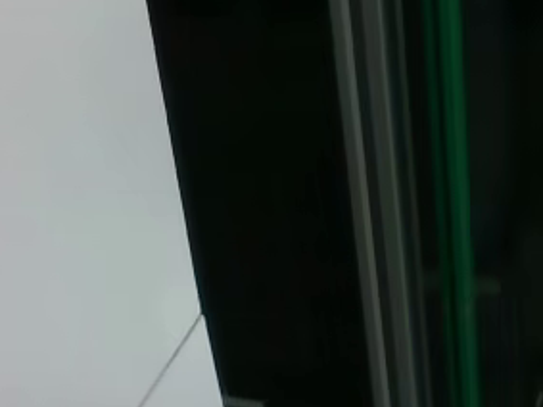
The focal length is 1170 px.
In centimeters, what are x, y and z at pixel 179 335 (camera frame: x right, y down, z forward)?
(-7.7, 11.0, 97.4)

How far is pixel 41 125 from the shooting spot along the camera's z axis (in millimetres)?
757

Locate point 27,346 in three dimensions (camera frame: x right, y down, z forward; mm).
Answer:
(-157, 93, 762)

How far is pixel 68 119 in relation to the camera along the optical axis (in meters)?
0.786

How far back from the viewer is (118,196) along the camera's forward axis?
0.857 meters

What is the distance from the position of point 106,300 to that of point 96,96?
0.147 metres

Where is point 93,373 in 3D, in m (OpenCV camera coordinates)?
(-0.128, 0.122, 0.843)

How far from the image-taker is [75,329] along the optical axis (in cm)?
81.5

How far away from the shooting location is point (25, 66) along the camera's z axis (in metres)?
0.735

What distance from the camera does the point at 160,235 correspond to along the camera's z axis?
926 mm

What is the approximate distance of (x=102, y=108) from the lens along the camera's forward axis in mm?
826

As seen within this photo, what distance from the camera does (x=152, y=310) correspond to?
0.921m

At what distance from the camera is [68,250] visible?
2.613 feet
